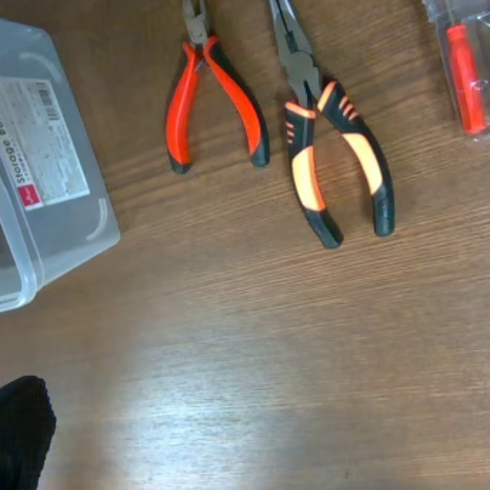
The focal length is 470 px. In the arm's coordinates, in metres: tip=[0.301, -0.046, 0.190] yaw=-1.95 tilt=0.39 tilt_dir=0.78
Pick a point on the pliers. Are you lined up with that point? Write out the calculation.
Pliers: pixel (205, 47)
Going straight down, the gripper lands at: (390, 211)
Gap right in the image ≈ -0.117 m
Gap up in the image ≈ 0.090 m
Image right, in the arm's axes = (cos(yaw), sin(yaw)) = (cos(-1.95), sin(-1.95)) = (-0.370, -0.929)
Image up, in the arm's axes = (-sin(yaw), cos(yaw)) = (0.929, -0.370)
Move = gap right × image right + gap up × image up = -0.117 × (-0.370, -0.929) + 0.090 × (0.929, -0.370) = (0.127, 0.075) m
Target = tip + move = (0.301, -0.046) + (0.127, 0.075) = (0.428, 0.029) m
Length of the move = √(0.127² + 0.075²) = 0.147 m
Lined up (within 0.02 m)? 0.147 ≥ 0.02, so no
